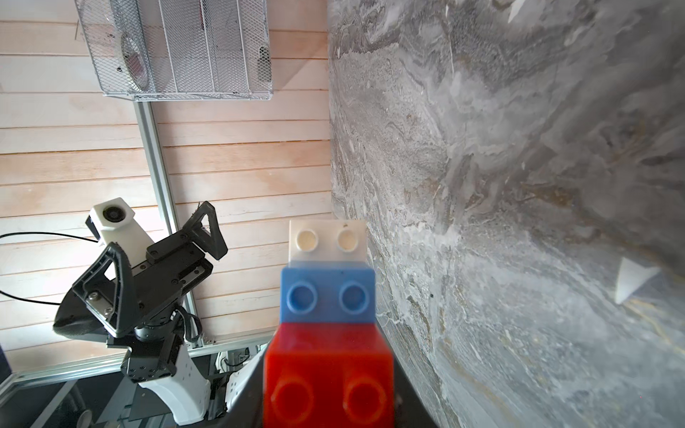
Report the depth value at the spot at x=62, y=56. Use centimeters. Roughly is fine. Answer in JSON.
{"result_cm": 50}
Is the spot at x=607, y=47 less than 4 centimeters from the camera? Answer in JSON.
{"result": false}
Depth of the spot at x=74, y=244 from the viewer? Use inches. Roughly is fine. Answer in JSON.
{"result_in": 23}
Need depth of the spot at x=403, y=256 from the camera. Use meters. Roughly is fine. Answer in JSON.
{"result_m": 0.28}
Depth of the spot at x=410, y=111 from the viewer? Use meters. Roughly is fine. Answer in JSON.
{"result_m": 0.24}
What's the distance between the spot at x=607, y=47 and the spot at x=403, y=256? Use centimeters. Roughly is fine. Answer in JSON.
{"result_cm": 21}
